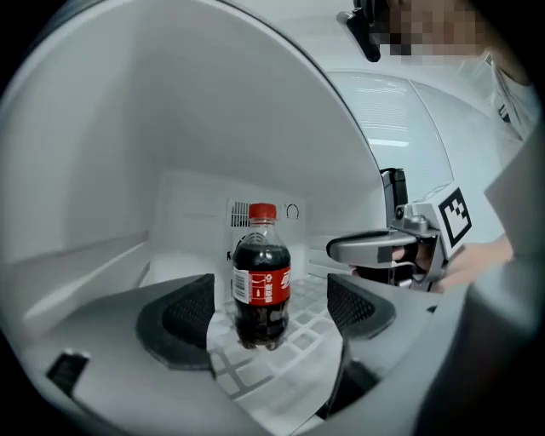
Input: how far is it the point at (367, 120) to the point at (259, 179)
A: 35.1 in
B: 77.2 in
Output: A
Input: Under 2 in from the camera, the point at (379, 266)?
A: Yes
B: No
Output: B
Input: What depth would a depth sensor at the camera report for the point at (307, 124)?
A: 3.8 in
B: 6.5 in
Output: A
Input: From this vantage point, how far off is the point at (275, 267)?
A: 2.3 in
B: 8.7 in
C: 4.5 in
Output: C
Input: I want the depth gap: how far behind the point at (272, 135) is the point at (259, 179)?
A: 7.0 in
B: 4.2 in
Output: B
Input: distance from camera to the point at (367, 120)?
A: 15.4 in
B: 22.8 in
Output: B
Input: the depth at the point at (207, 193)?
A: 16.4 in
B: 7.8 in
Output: B
